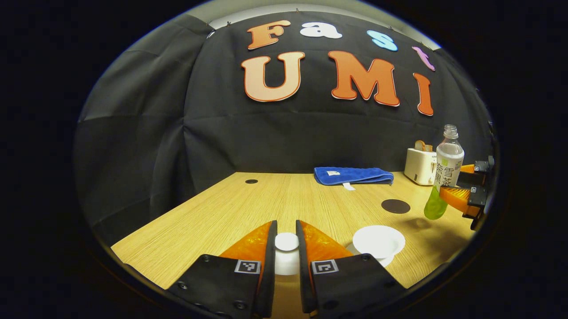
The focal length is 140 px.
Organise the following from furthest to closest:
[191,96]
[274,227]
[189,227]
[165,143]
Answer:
[191,96]
[165,143]
[189,227]
[274,227]

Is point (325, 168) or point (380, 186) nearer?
point (380, 186)

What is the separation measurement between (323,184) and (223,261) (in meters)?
0.56

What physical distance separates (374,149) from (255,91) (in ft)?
2.24

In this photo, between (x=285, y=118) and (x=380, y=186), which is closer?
(x=380, y=186)

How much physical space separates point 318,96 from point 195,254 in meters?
0.76

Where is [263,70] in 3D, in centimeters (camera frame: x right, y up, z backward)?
(-10.4, 53.4, -57.3)

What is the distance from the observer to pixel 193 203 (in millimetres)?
367

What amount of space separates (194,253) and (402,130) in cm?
95.8

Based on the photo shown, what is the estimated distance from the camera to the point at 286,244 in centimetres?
10.0

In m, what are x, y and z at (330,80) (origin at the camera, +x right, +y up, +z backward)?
(0.221, 0.451, -0.547)

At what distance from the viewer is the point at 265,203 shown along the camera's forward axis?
41.5 cm

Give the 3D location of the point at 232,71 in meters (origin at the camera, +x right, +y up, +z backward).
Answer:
(-0.277, 0.564, -0.575)

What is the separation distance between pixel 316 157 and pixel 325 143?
8.9 centimetres

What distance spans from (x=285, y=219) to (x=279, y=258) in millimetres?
249

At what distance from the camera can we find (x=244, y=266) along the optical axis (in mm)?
61

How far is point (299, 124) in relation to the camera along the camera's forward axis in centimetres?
64.6

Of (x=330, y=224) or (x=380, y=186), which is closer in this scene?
(x=330, y=224)

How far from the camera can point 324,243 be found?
0.314 ft

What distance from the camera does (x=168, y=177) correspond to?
19.56 inches

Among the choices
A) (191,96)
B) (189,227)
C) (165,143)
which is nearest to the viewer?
(189,227)

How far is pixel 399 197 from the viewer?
360mm

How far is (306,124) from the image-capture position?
64.2 centimetres
